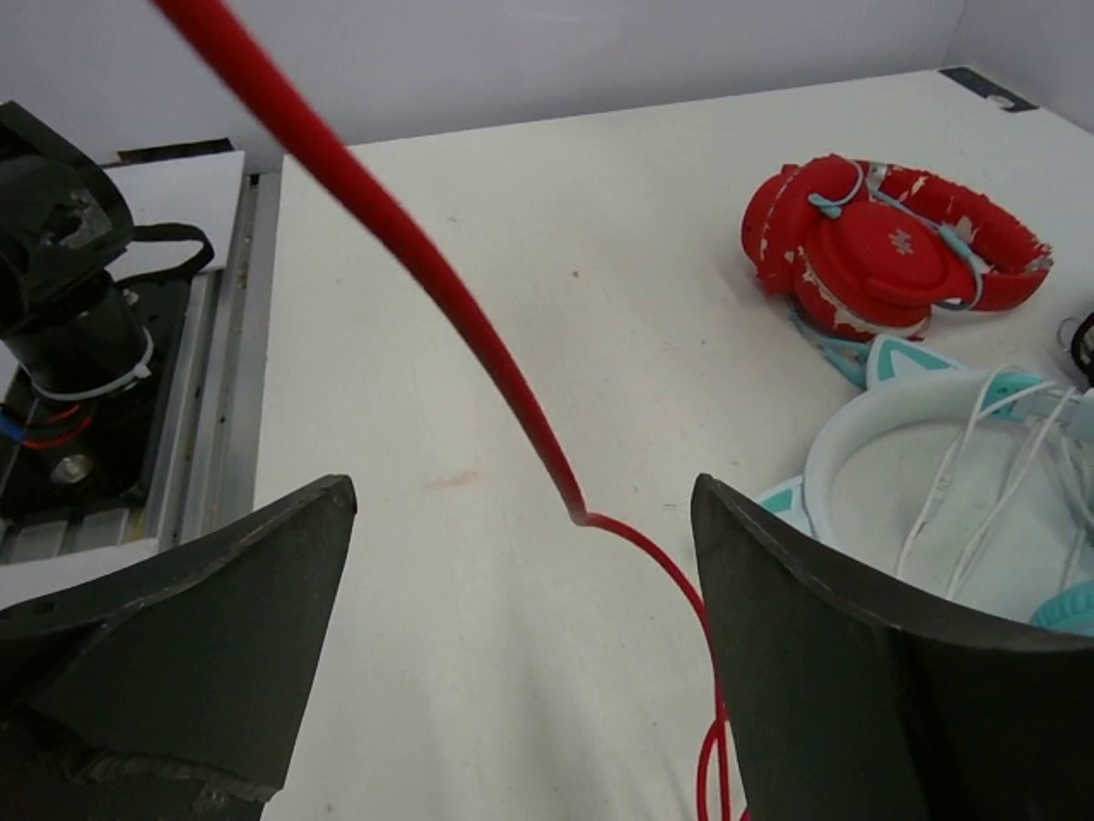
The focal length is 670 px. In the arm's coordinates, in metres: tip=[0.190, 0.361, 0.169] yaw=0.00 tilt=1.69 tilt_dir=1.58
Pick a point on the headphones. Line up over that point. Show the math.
Headphones: pixel (872, 243)
Going straight down, the gripper lands at: (528, 748)
Offset right in the picture: about 0.187 m
Offset up in the picture: about 0.242 m
Picture right, in the arm's axes = (cos(yaw), sin(yaw)) = (cos(0.00), sin(0.00)) = (1.000, 0.000)
Picture up, in the arm's axes = (-sin(yaw), cos(yaw)) = (0.000, 1.000)
Move = offset right * picture right + offset up * picture up = 0.187 * (1.000, 0.000) + 0.242 * (0.000, 1.000) = (0.187, 0.242) m
Goal = tip + move = (0.190, 0.361) + (0.187, 0.242) = (0.377, 0.603) m
Distance to move = sqrt(0.187^2 + 0.242^2) = 0.306 m
Lined up to begin with (within 0.02 m)? 0.306 >= 0.02, so no
